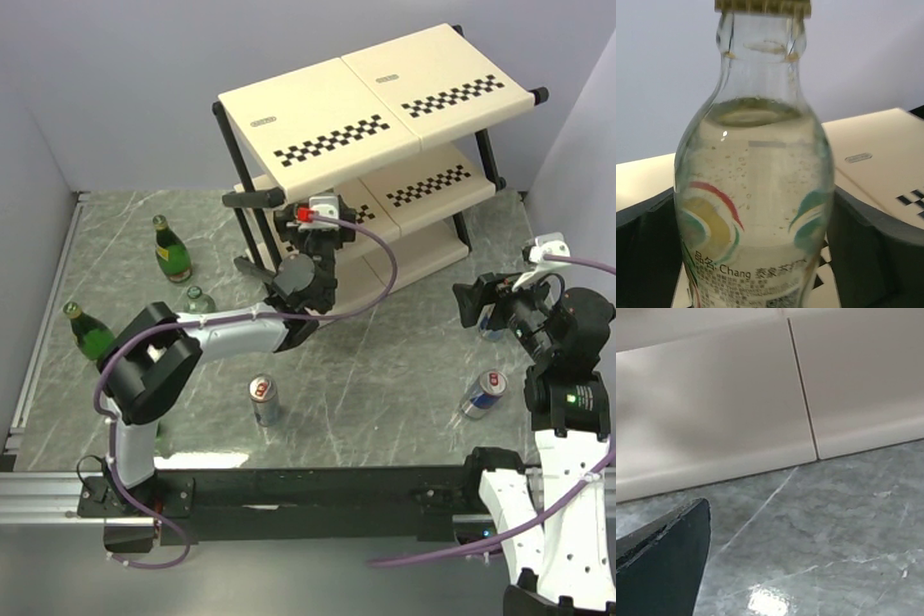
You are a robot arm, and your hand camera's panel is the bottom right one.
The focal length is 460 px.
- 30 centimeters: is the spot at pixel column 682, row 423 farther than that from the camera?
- yes
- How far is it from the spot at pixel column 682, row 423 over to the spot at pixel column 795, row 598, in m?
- 0.225 meters
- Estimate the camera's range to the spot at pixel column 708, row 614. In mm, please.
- 440 millimeters
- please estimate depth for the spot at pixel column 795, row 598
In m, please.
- 0.431 meters
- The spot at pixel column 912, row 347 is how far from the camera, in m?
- 0.512 meters
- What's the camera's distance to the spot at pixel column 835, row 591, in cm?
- 42.6 centimeters
